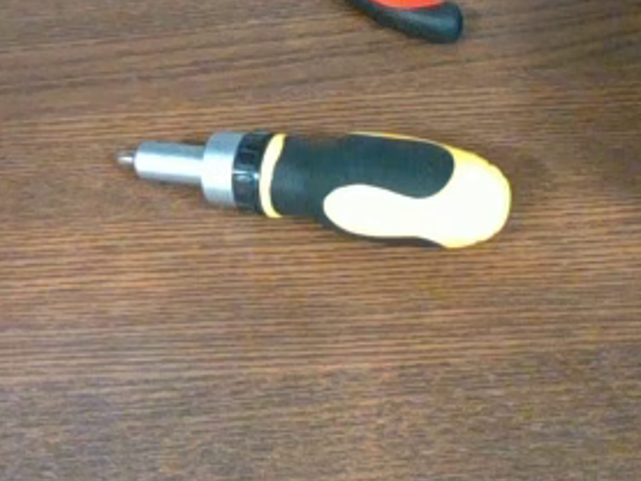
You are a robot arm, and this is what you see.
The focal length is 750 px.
depth reading for the point at <591, 405> (cm) = 19.2
farther from lens, the point at <507, 146> or the point at <334, 445> = point at <507, 146>
the point at <8, 267> distance from viewpoint (cm) = 23.0
